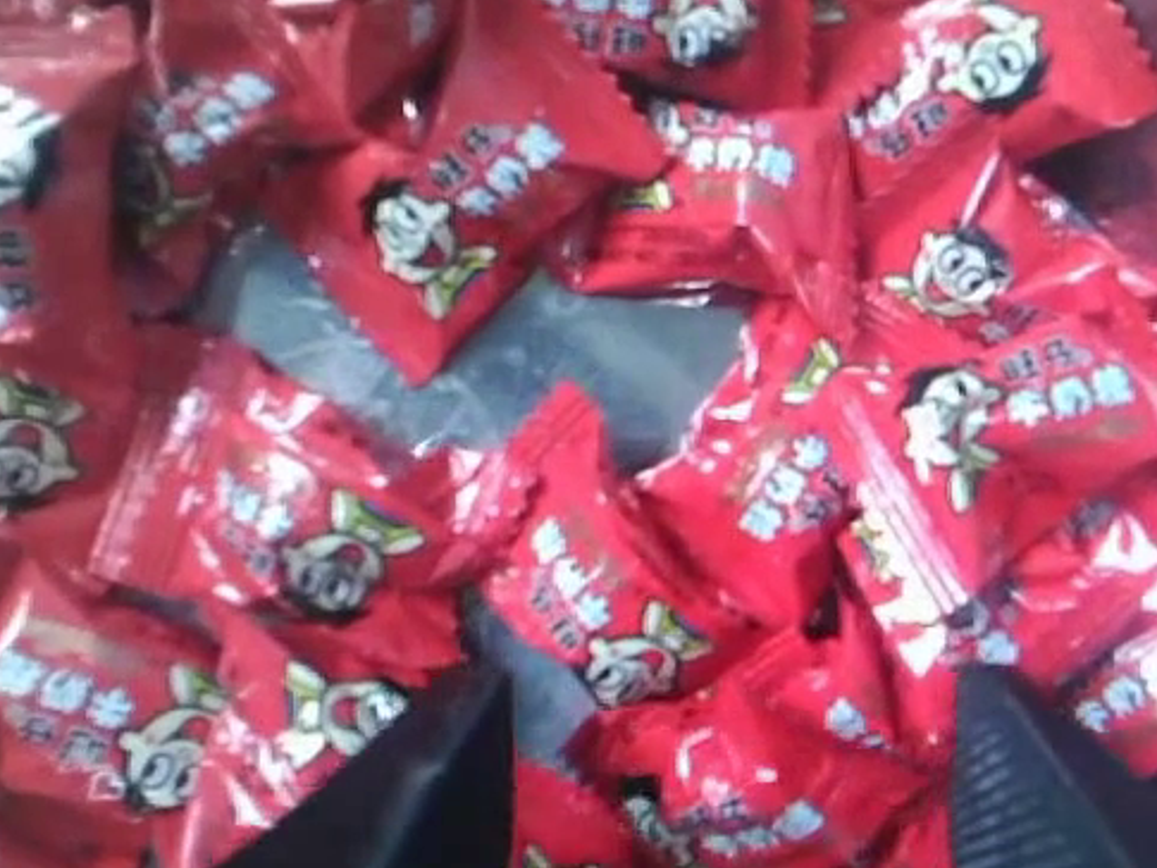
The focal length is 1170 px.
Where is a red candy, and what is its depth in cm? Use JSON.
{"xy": [590, 583], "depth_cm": 13.3}
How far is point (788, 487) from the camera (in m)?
0.138
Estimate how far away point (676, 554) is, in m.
0.140
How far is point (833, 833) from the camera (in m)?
0.126
